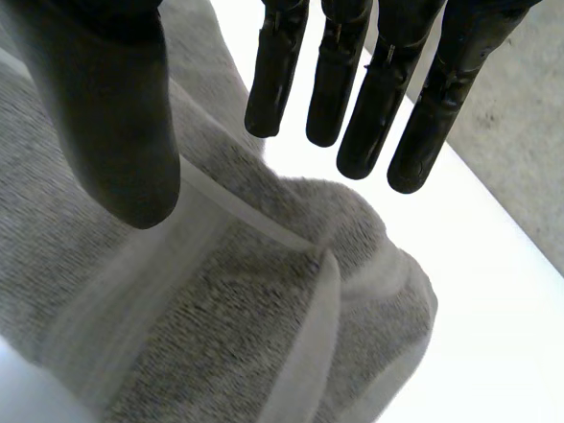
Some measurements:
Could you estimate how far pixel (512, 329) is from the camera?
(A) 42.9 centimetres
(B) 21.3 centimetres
A
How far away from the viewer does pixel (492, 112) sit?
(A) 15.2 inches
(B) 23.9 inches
B
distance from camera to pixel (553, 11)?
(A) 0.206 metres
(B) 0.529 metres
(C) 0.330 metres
B
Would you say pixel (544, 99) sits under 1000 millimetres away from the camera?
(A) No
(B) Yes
B
